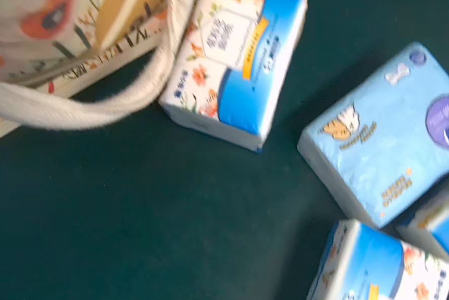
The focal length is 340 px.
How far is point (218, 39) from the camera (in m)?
0.281
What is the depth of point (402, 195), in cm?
28.4
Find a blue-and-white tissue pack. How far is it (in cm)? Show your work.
Position in the image: (405, 128)
Endpoints: (353, 89), (430, 185)
Size in the image = √((430 - 353)² + (185 - 89)²) = 123 px
Physical size ≈ 9.9 cm
Distance from the camera = focal length × physical size / size in the image = 340 × 9.9 / 123 = 27.4 cm
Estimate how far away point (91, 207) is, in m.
0.324
